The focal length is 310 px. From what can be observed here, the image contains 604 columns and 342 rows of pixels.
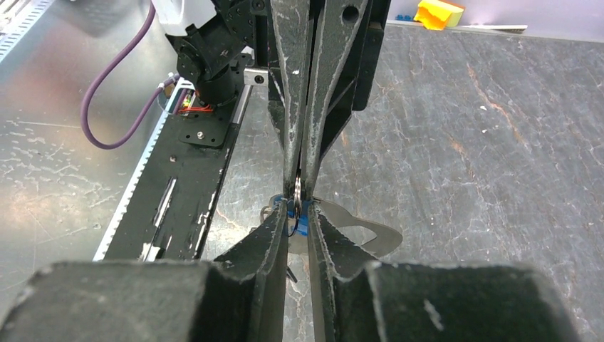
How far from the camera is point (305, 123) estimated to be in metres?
0.135

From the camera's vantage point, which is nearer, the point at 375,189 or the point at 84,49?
the point at 375,189

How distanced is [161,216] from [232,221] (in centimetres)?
9.6

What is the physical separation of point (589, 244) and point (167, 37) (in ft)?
1.952

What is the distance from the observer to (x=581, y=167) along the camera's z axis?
0.442 metres

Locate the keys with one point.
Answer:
(302, 209)

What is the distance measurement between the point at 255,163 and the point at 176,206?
0.124 meters

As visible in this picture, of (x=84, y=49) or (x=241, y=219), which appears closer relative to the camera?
(x=241, y=219)

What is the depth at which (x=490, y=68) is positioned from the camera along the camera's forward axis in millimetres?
536

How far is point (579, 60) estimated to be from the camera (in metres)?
0.542

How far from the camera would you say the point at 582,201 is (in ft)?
1.372

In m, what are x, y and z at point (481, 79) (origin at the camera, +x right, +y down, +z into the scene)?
(0.311, -0.159, 0.525)

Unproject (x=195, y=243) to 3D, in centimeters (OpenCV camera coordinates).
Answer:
(-13.6, 9.2, 39.8)

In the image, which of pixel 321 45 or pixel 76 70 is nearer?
pixel 321 45

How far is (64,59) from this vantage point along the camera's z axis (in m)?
0.560

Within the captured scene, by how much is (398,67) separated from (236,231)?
39.1 centimetres

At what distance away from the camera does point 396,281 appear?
1.29 inches

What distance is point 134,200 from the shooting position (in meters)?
0.423
